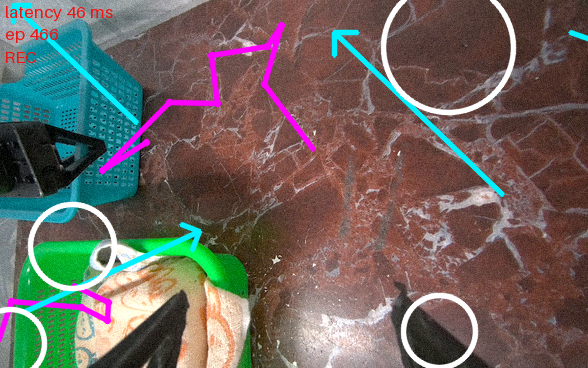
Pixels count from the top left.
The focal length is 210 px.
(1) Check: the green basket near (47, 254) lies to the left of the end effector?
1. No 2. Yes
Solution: 2
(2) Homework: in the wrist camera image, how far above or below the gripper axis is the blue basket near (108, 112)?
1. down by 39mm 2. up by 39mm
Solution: 2
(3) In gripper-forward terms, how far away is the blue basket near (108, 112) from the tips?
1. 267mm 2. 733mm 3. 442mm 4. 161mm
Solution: 1
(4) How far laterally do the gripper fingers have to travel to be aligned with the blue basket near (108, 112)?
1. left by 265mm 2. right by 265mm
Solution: 1
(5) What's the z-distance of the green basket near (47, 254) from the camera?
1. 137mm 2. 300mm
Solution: 2
